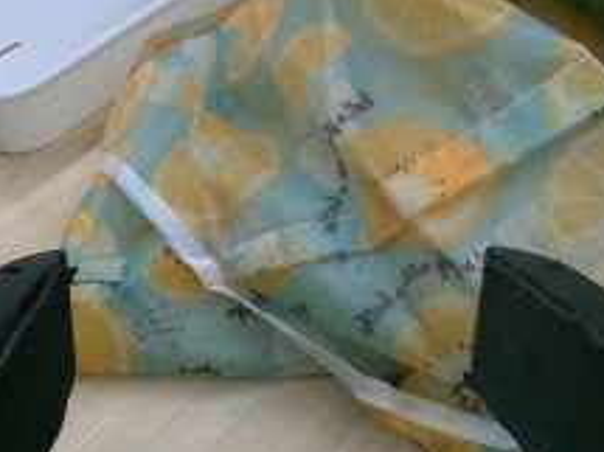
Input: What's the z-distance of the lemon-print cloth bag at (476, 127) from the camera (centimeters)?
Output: 16
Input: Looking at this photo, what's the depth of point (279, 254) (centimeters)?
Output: 18
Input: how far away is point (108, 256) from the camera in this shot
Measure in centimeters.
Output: 20
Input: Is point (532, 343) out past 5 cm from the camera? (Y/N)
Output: Y
